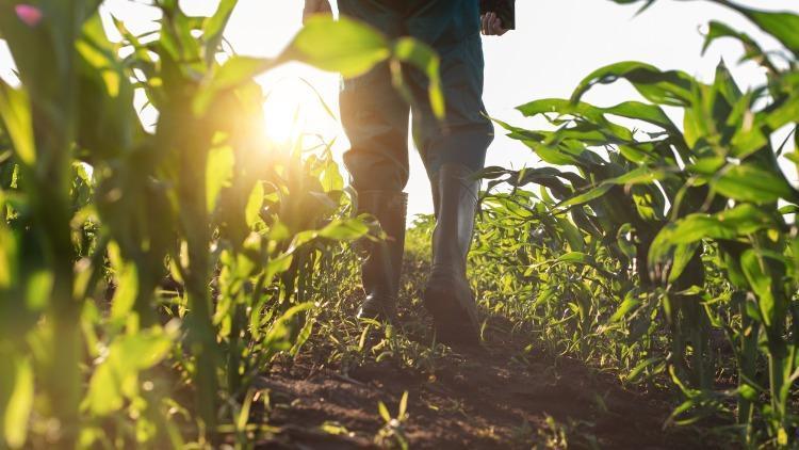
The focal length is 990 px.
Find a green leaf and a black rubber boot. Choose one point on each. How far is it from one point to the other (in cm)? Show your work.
Green leaf: pixel (642, 82), depth ≈ 156.2 cm
Black rubber boot: pixel (452, 256), depth ≈ 229.7 cm
Offset in the image plane ≈ 39.5 cm
Depth offset = 229.7 - 156.2 = 73.5 cm
Distance = sqrt(offset in the image plane^2 + depth offset^2) = sqrt(39.5^2 + 73.5^2) = 83.4 cm
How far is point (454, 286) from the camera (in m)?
2.233
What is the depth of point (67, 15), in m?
1.210
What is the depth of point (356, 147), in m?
2.587
